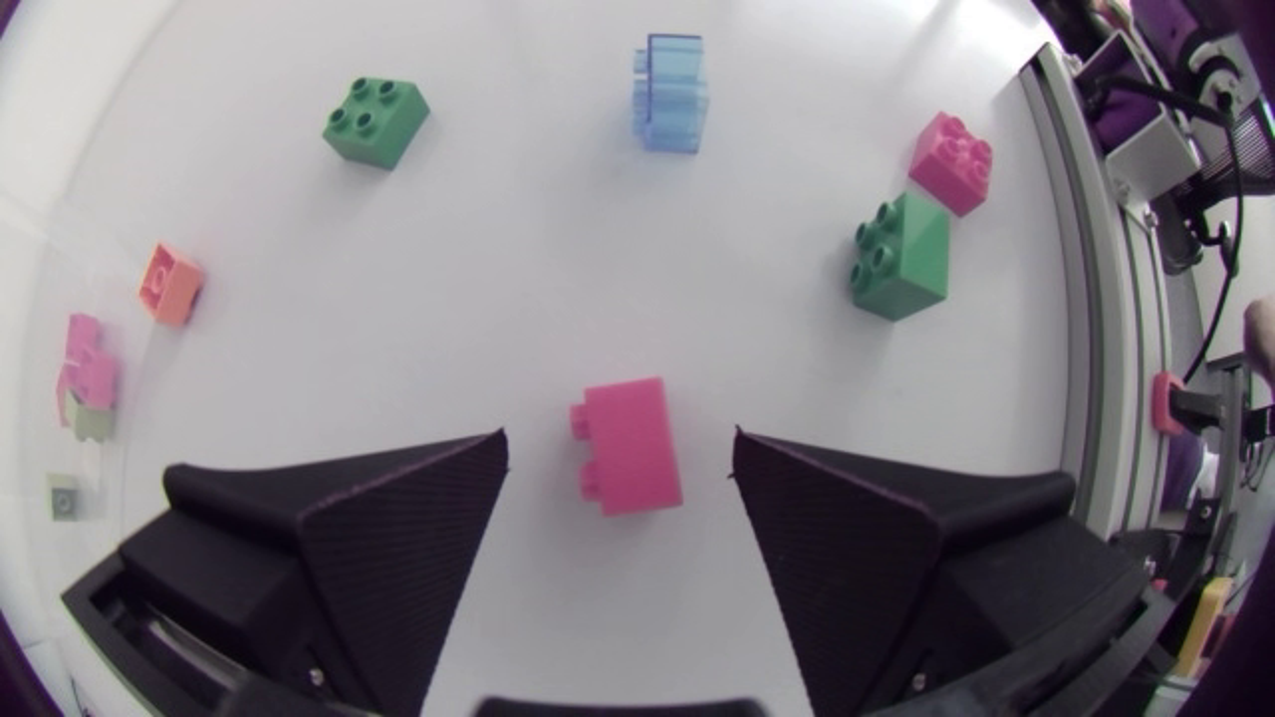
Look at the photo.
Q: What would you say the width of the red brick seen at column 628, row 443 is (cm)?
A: 2.0
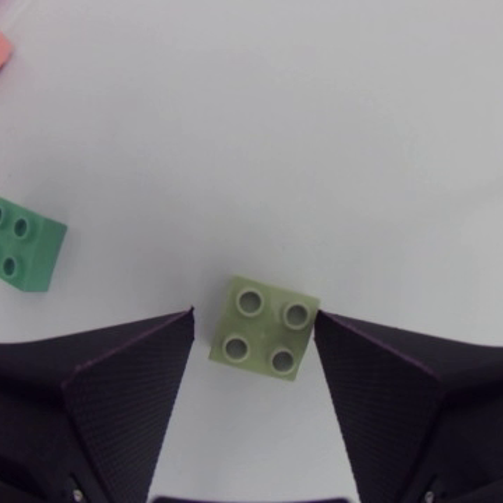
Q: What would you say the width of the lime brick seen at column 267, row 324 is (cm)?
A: 3.0
